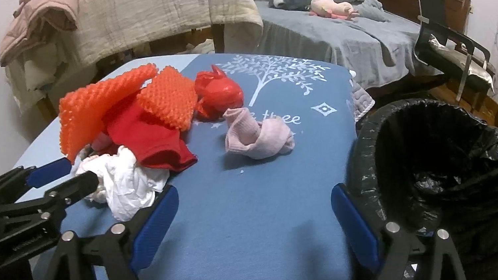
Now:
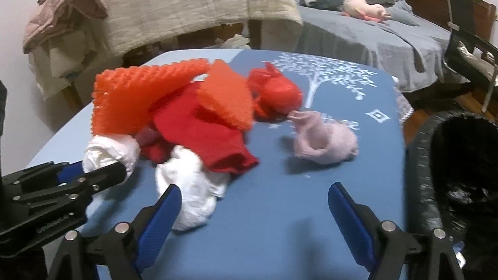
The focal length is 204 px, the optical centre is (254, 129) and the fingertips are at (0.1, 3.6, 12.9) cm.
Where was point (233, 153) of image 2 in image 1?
[163, 150]
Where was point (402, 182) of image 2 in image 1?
[345, 174]
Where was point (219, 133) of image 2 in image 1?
[158, 133]
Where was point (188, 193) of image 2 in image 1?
[125, 186]
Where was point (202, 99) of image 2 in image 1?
[142, 103]
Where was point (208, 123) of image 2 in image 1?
[150, 124]
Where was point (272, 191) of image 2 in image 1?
[207, 186]
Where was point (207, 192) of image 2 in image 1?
[145, 187]
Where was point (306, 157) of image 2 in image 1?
[236, 152]
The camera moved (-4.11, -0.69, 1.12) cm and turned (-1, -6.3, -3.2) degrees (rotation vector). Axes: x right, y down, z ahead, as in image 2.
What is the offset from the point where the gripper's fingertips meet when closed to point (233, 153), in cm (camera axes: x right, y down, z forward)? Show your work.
Same point in image 1: (163, 150)
Lens distortion: too large to triangulate
Depth: about 14.9 cm
Right of the camera = (x - centre x) * depth / focal length = (233 - 254) * 14.9 / 204 = -1.5 cm
Down from the camera = (y - centre y) * depth / focal length = (153 - 129) * 14.9 / 204 = 1.8 cm
Offset = (right, down, depth) - fingertips = (-1.5, 1.8, 14.9) - (0.1, 3.6, 12.9) = (-1.6, -1.8, 2.0) cm
Between the fingers? no
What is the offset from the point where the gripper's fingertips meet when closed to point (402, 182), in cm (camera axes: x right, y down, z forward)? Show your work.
Same point in image 1: (345, 174)
Lens distortion: too large to triangulate
Depth: about 15.1 cm
Right of the camera: about 14.1 cm
Down from the camera: about 5.1 cm
Offset = (right, down, depth) - fingertips = (14.1, 5.1, 15.1) - (0.1, 3.6, 12.9) = (14.0, 1.5, 2.2) cm
Between the fingers? no
